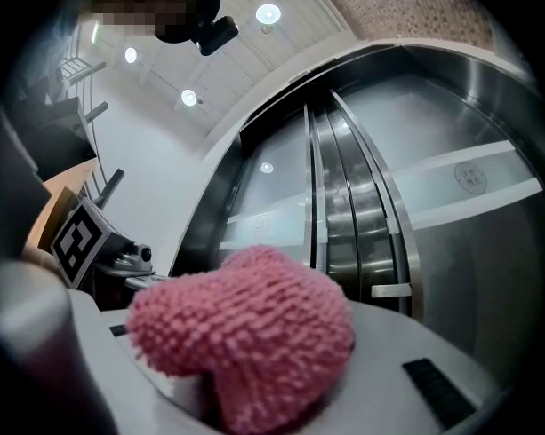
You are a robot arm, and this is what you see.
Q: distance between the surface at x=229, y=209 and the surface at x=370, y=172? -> Around 0.915 m.
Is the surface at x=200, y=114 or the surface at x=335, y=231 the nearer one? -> It's the surface at x=335, y=231.
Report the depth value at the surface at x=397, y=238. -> About 0.278 m from the camera.
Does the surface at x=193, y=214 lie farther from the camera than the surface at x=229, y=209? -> no
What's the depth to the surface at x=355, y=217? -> About 0.384 m.
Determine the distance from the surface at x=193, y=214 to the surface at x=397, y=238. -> About 1.063 m apart.
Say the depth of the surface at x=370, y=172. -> It's about 0.410 m away.
